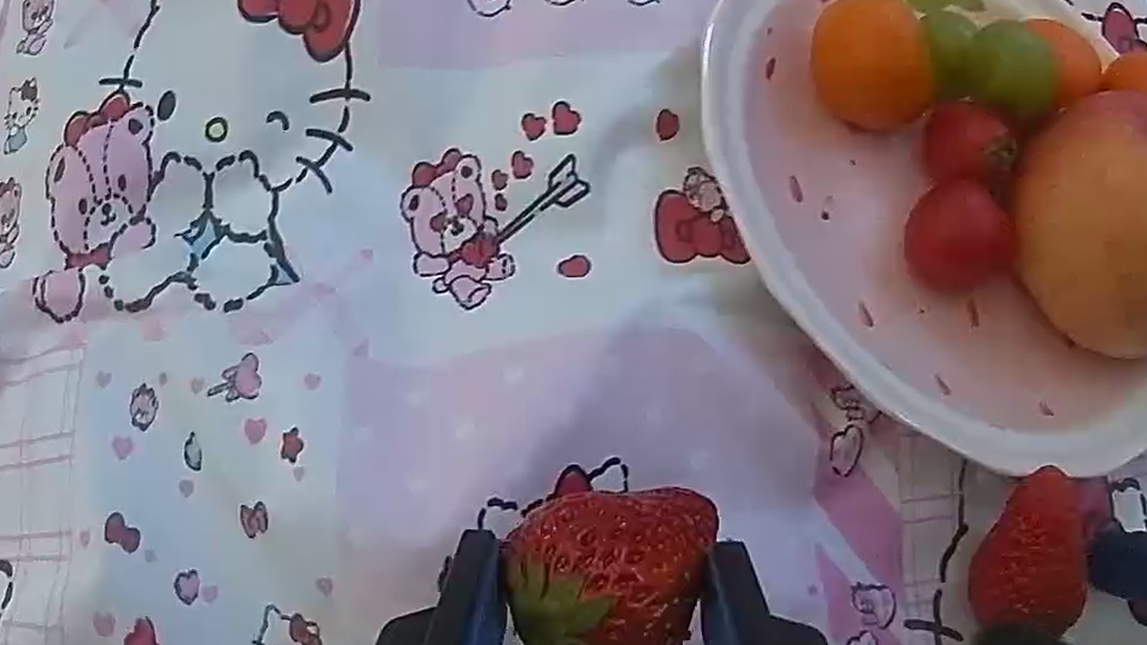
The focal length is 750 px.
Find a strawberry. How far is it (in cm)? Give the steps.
Pixel: (598, 569)
Edge pixels: (509, 600), (699, 591)
Size in the image = sqrt((699 - 509)^2 + (600 - 591)^2) = 190 px
Actual size: about 2.9 cm
Distance from the camera = focal length * actual size / size in the image = 750 * 2.9 / 190 = 11.4 cm
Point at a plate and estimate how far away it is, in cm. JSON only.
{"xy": [973, 368], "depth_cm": 20.0}
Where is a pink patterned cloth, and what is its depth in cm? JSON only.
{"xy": [284, 221], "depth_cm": 18.6}
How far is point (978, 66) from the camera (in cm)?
19.1
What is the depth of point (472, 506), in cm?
15.5
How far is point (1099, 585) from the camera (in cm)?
17.5
